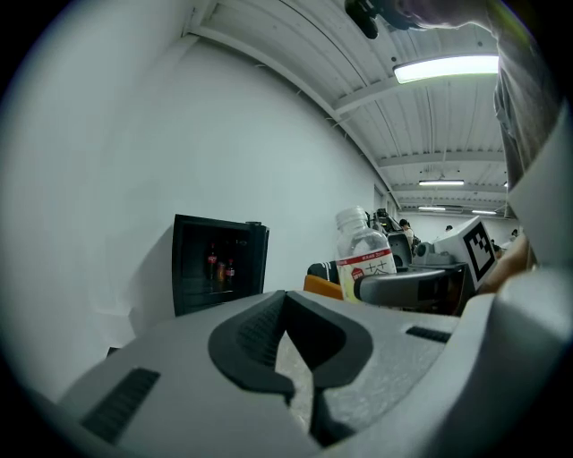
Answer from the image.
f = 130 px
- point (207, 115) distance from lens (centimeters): 75
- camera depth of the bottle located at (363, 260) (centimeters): 13
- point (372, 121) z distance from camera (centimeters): 165
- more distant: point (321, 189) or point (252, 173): point (321, 189)
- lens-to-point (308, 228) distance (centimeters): 148
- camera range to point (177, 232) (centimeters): 45
